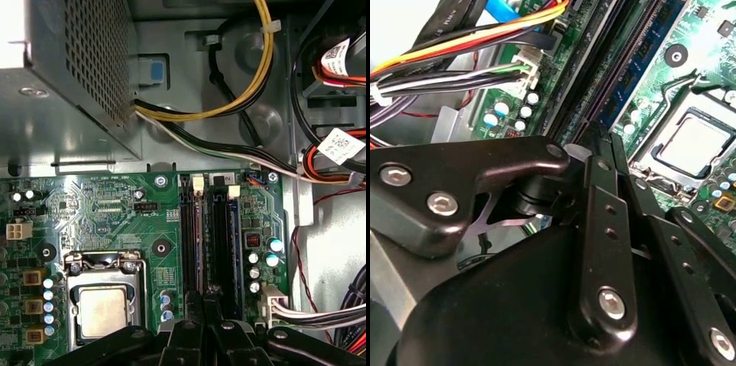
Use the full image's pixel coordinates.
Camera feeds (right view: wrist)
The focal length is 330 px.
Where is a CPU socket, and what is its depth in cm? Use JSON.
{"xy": [696, 144], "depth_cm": 19.0}
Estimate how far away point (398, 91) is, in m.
0.12
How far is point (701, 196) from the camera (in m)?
0.22
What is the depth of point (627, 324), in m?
0.06
